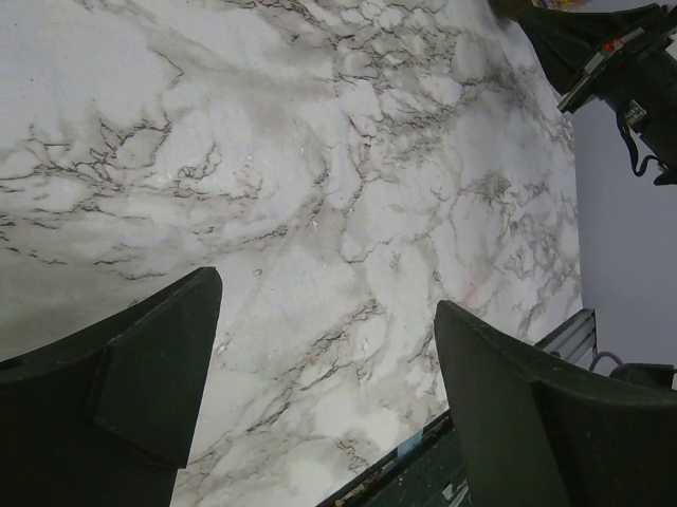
what depth is point 596,201 at
Round it.
70 centimetres
Checking: how far is point 53,164 from point 317,359? Round it.
17 centimetres
Which is further off, point 310,186 or point 102,410?
point 310,186
From the camera, how far is point 222,413? Round it.
21 centimetres
